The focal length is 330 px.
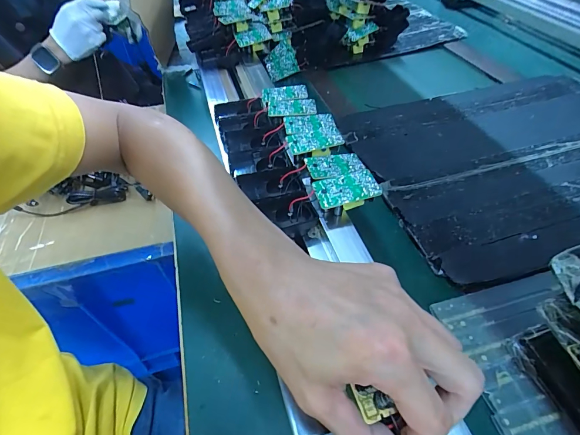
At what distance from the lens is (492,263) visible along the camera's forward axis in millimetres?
357

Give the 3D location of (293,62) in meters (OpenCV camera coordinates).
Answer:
(0.008, -0.315, 0.664)

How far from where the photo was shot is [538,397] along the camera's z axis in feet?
0.897

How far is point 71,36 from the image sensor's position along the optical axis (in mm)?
659

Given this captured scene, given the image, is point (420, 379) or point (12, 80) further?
point (12, 80)

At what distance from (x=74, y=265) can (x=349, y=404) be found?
1.260ft

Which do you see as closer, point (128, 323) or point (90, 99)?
point (90, 99)

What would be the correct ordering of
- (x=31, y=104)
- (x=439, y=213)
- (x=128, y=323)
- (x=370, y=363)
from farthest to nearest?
(x=128, y=323), (x=439, y=213), (x=31, y=104), (x=370, y=363)

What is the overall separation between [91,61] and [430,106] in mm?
720

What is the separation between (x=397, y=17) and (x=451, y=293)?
650 millimetres

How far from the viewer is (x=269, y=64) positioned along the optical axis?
65.5 cm

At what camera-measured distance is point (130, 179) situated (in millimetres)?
496

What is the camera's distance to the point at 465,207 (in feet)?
1.365

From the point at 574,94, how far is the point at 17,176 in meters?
0.806

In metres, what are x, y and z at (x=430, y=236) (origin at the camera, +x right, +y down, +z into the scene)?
(0.165, 0.022, 0.385)

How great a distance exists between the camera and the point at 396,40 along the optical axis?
2.410 ft

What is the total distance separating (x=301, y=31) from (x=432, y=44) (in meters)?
0.347

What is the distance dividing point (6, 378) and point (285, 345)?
0.275 m

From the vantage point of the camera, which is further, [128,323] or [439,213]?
[128,323]

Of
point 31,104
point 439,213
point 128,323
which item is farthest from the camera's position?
point 128,323

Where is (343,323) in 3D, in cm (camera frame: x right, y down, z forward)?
(2.7, 5.4, 16.9)

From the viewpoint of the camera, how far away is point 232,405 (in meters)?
0.290

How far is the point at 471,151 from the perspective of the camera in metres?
0.481
